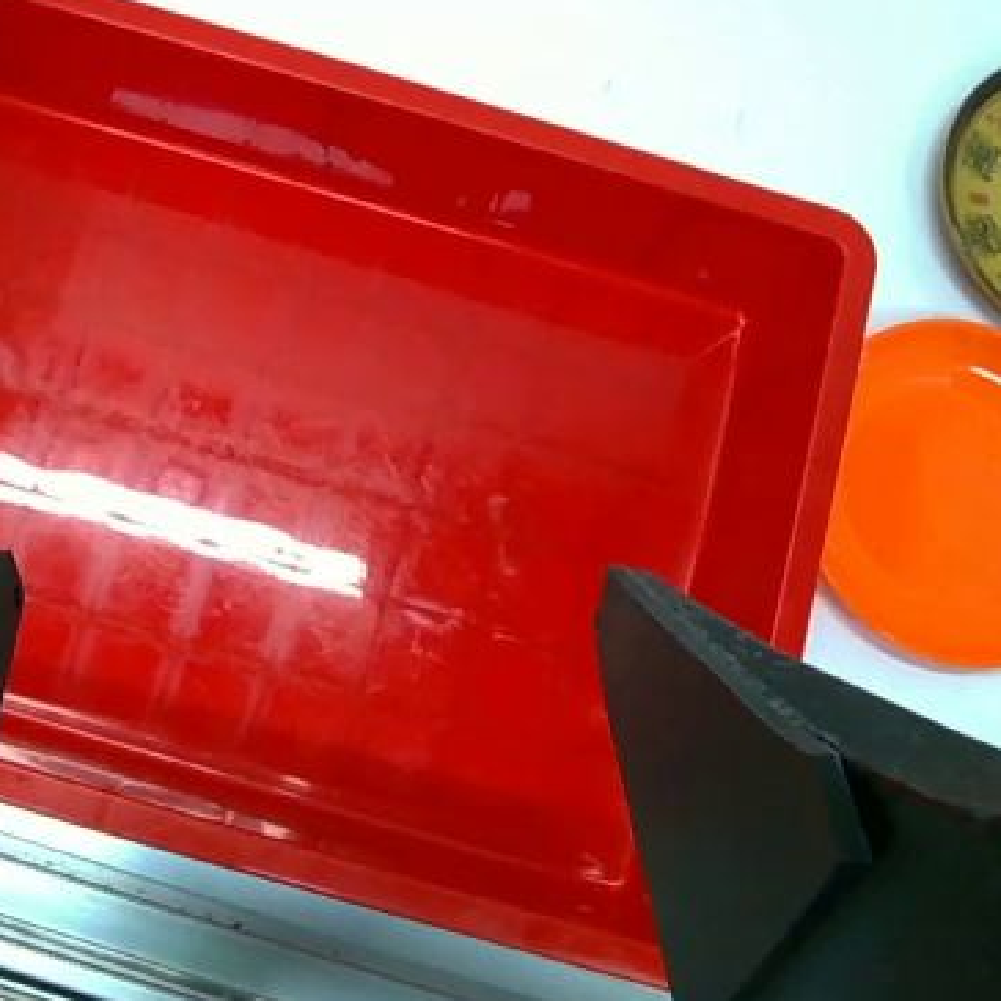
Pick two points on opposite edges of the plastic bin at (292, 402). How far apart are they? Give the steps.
Real size ≈ 28.8 cm
Edge pixels: (85, 826), (315, 57)
Apparent size = √((315 − 85)² + (826 − 57)²) = 803 px
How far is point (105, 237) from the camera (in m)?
0.461
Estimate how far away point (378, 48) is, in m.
0.493
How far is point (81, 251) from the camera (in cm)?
45.9
